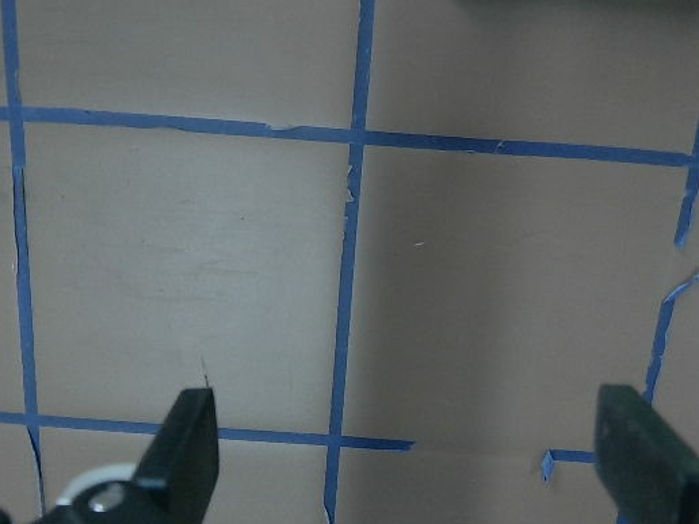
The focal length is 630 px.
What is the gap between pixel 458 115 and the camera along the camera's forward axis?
0.434 m

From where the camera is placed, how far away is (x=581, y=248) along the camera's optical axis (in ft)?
1.497

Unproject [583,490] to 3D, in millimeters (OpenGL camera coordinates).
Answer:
(187, -183, -508)

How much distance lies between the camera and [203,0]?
418 mm

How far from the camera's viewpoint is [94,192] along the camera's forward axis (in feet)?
1.484

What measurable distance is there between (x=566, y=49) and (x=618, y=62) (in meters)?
0.036

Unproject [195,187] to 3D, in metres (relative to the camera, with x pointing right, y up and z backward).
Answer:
(-0.109, 0.053, -0.450)

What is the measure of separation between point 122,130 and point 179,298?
0.126 m

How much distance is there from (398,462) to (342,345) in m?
0.108

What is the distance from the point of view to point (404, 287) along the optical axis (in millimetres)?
467

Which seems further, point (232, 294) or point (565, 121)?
point (232, 294)

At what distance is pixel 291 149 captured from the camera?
0.442 metres

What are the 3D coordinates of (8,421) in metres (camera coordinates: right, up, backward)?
(-0.267, -0.125, -0.501)

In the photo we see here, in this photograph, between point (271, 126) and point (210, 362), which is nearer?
point (271, 126)

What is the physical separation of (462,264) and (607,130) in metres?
0.136

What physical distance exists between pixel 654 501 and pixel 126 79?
0.415 m

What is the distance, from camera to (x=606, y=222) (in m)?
0.451

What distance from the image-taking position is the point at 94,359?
0.486 metres

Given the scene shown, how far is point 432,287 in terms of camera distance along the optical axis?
466 mm

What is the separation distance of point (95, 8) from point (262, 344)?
0.260 metres
